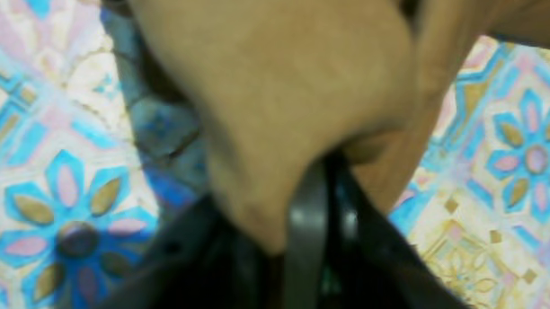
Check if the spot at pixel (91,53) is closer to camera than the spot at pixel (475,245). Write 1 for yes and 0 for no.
1
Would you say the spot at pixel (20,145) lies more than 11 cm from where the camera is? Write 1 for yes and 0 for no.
1
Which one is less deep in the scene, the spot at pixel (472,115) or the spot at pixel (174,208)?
The spot at pixel (174,208)
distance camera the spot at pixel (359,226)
About 9.3 cm
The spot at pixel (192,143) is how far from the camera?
About 22.9 cm
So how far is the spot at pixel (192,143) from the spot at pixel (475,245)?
About 16.5 cm
